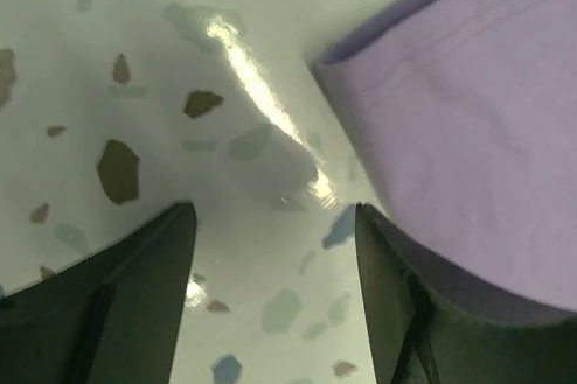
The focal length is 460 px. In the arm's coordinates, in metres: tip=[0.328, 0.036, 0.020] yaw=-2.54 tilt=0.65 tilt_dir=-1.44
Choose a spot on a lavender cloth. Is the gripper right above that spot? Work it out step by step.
Lavender cloth: pixel (496, 102)
Going straight down, the gripper lands at: (262, 198)
Gap right in the picture ~ 0.098 m
Gap up in the picture ~ 0.028 m
Picture right, in the arm's axes = (cos(yaw), sin(yaw)) = (cos(-2.54), sin(-2.54)) = (-0.824, -0.566)
Picture up, in the arm's axes = (-sin(yaw), cos(yaw)) = (0.566, -0.824)
Move = gap right * picture right + gap up * picture up = 0.098 * (-0.824, -0.566) + 0.028 * (0.566, -0.824) = (-0.065, -0.079) m
Target = tip + move = (0.328, 0.036) + (-0.065, -0.079) = (0.263, -0.043) m
Distance to move = sqrt((-0.065)**2 + (-0.079)**2) = 0.102 m
Lined up (within 0.02 m)? 0.102 >= 0.02, so no
